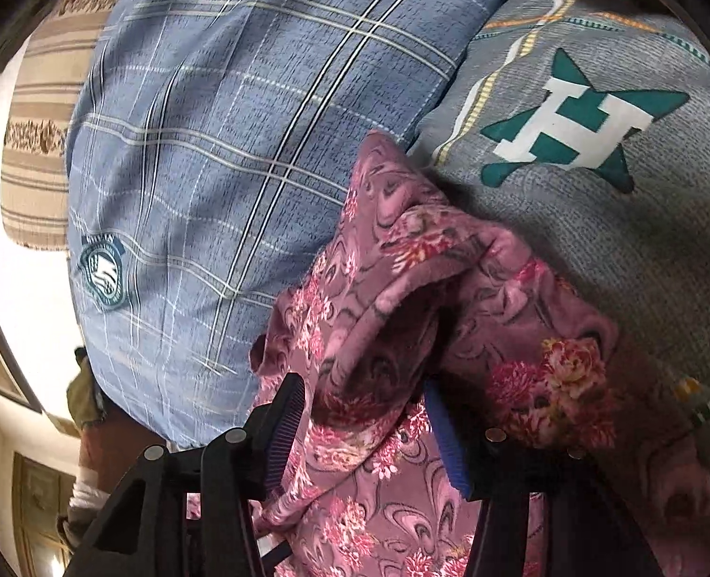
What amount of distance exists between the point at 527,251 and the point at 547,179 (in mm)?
35

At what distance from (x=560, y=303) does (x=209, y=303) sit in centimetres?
34.7

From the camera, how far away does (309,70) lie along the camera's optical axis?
0.183 meters

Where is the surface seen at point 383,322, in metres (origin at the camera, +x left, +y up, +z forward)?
(-0.009, -0.011, 0.090)

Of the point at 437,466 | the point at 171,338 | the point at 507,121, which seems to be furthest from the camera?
the point at 171,338

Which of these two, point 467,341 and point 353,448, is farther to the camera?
point 353,448

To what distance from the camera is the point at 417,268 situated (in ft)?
0.282

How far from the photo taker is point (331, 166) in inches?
9.26

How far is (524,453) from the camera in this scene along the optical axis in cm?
6.2

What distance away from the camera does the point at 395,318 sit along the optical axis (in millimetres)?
91

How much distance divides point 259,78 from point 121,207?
220 millimetres

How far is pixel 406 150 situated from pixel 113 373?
682 millimetres

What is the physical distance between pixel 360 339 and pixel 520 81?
0.149 metres

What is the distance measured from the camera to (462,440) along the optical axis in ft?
0.234

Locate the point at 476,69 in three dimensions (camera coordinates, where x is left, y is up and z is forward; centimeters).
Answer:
(-8.3, 15.3, 14.7)

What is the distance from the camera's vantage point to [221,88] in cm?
18.8

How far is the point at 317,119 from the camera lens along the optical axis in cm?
20.7

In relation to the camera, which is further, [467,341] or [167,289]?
[167,289]

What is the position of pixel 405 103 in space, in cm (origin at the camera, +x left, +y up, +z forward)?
(-3.9, 14.9, 19.7)

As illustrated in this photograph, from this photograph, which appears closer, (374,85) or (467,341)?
(467,341)

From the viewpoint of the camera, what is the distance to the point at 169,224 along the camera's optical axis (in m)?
0.265

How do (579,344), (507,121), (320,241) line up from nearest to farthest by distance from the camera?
(579,344), (507,121), (320,241)
